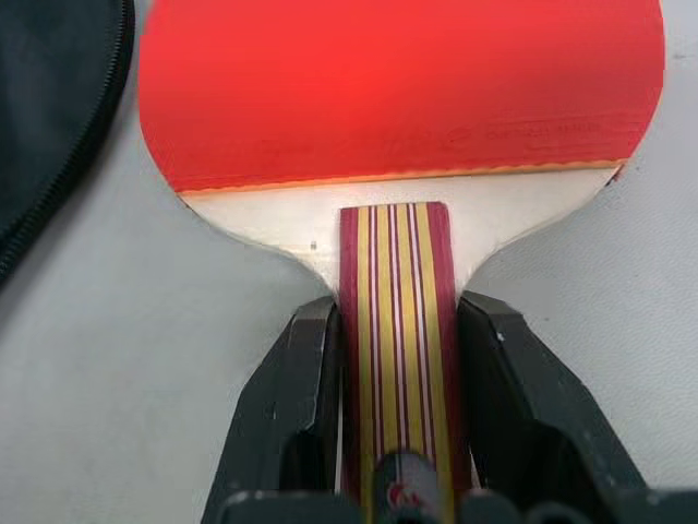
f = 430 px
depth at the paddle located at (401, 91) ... 11.0 cm
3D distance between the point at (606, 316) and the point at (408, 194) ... 5.8 cm
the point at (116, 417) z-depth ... 10.8 cm
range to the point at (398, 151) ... 10.6 cm
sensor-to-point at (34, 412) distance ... 11.0 cm
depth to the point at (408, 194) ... 10.1 cm
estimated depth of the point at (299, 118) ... 11.2 cm
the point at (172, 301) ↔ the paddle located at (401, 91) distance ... 8.2 cm
